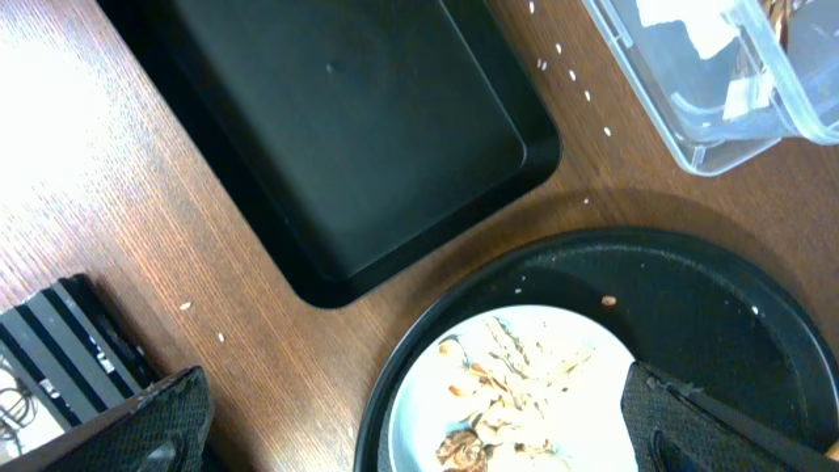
In this photo, the way the shallow black rectangular tray @ 357,105 must go, left or right, to reach the pale plate @ 590,438 is right.
The answer for where the shallow black rectangular tray @ 357,105 is vertically in the image relative to the pale plate @ 590,438 is up.
